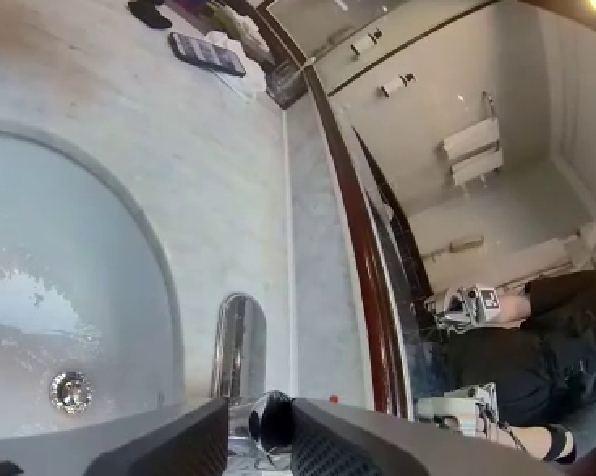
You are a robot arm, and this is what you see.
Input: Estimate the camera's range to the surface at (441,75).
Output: 1048 mm
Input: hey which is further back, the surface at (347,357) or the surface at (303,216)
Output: the surface at (303,216)
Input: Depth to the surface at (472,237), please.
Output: 1496 mm
